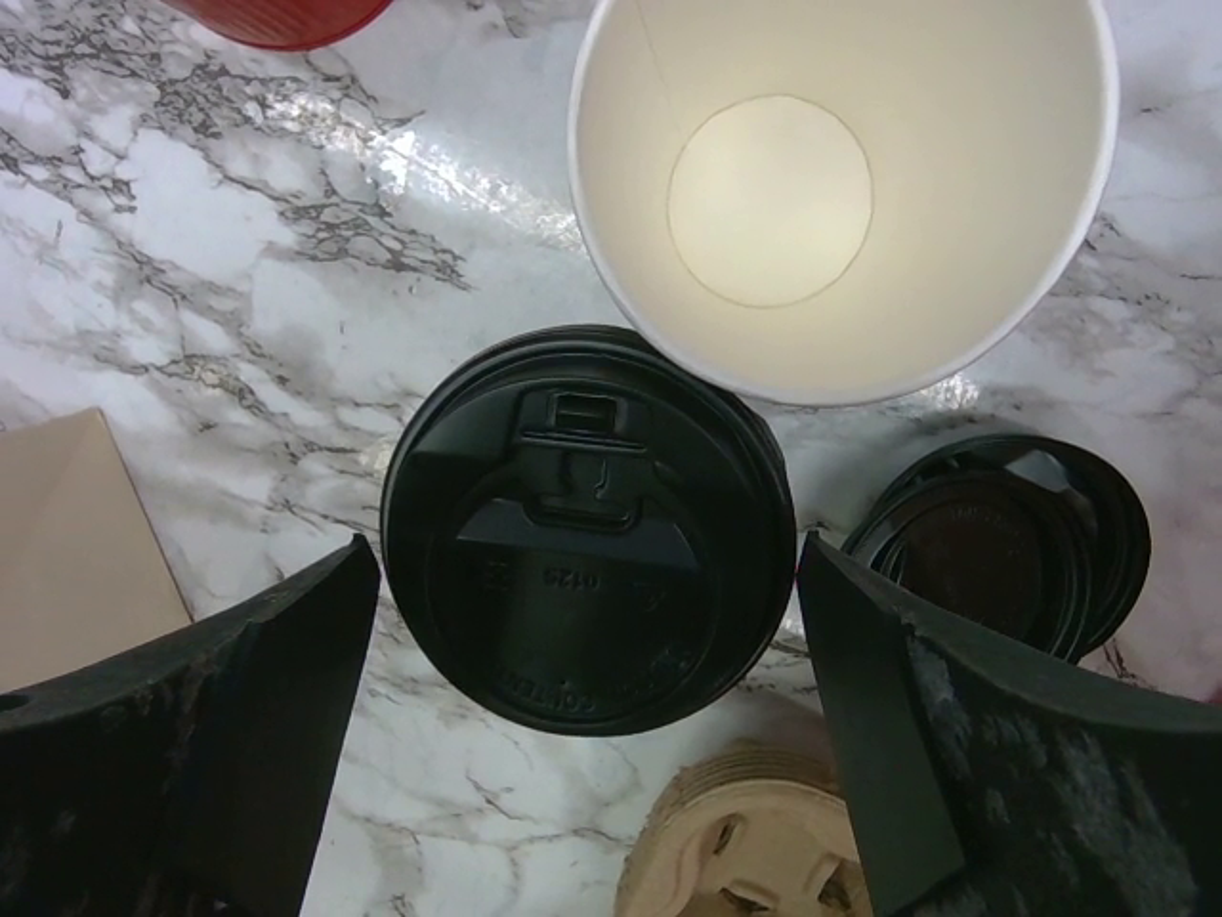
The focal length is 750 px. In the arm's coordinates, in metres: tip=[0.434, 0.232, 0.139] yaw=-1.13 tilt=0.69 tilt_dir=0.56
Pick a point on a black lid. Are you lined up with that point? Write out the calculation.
Black lid: at (589, 530)
Where the gripper would land if lowered vertically: (585, 561)
Gap right in the picture: about 0.001 m
Gap up in the picture: about 0.007 m
Picture right, in the arm's axes = (cos(yaw), sin(yaw)) = (cos(-1.13), sin(-1.13)) = (0.427, -0.904)
Picture up, in the arm's axes = (-sin(yaw), cos(yaw)) = (0.904, 0.427)
Move = gap right * picture right + gap up * picture up = 0.001 * (0.427, -0.904) + 0.007 * (0.904, 0.427) = (0.007, 0.002) m
Target = tip + move = (0.434, 0.232) + (0.007, 0.002) = (0.441, 0.234) m
Length of the move = sqrt(0.007^2 + 0.002^2) = 0.007 m
Lined up (within 0.02 m)? 0.007 < 0.02, so yes
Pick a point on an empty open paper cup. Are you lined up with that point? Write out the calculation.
Empty open paper cup: at (841, 191)
Where the gripper would land if lowered vertically: (585, 561)
Gap right in the picture: about 0.064 m
Gap up in the picture: about 0.085 m
Picture right, in the arm's axes = (cos(yaw), sin(yaw)) = (cos(-1.13), sin(-1.13)) = (0.427, -0.904)
Picture up, in the arm's axes = (-sin(yaw), cos(yaw)) = (0.904, 0.427)
Move = gap right * picture right + gap up * picture up = 0.064 * (0.427, -0.904) + 0.085 * (0.904, 0.427) = (0.104, -0.022) m
Target = tip + move = (0.434, 0.232) + (0.104, -0.022) = (0.538, 0.210) m
Length of the move = sqrt(0.104^2 + (-0.022)^2) = 0.106 m
Lined up (within 0.02 m)? 0.106 >= 0.02, so no
